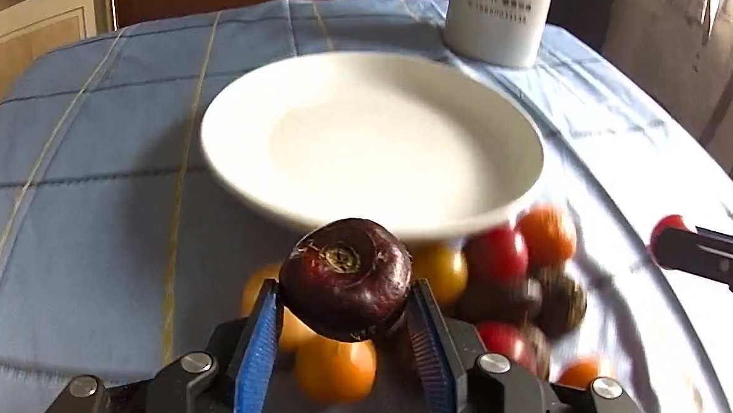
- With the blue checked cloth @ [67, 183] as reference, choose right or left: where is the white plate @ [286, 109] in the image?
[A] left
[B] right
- B
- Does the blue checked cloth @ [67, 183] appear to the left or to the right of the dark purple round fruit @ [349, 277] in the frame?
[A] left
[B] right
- A
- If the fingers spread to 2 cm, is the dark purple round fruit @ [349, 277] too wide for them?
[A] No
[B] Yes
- B
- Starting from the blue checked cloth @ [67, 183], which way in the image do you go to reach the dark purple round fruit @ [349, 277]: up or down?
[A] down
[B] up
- A
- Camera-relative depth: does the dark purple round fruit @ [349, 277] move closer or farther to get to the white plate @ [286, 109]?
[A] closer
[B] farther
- B
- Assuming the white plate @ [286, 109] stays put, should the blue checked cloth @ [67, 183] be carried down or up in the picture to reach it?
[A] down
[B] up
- B
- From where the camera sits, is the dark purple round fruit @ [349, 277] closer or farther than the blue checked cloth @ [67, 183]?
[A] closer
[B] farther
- A
